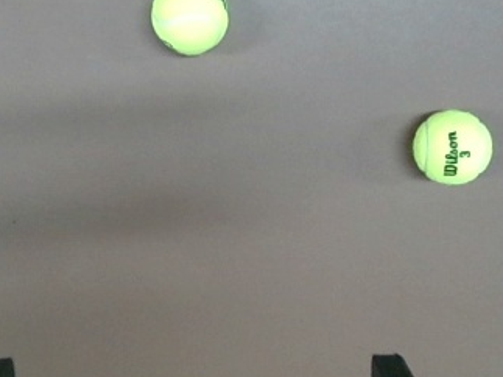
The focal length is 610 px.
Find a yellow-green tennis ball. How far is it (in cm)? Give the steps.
Position in the image: (190, 19)
Opposite edges: (151, 15), (228, 15)
Size in the image = 228 - 151 = 77 px
Actual size ≈ 6.5 cm
Distance = focal length * actual size / size in the image = 610 * 6.5 / 77 = 51.5 cm
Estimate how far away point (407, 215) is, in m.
0.599
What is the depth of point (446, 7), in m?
0.555
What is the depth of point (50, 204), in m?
0.604
